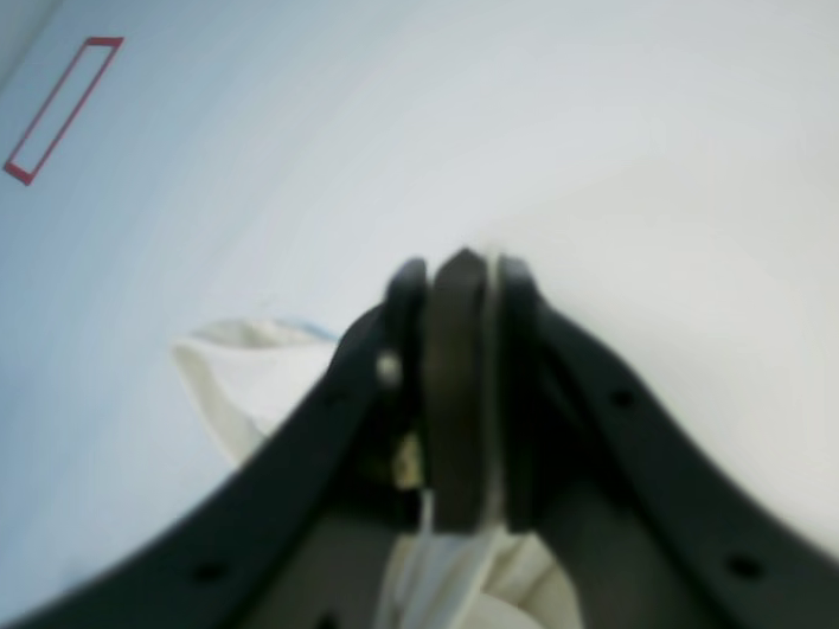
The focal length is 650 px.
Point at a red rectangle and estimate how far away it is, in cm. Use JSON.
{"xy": [97, 51], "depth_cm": 65.1}
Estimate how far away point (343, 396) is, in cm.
8.6
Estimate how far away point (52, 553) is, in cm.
37.1
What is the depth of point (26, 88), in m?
0.718
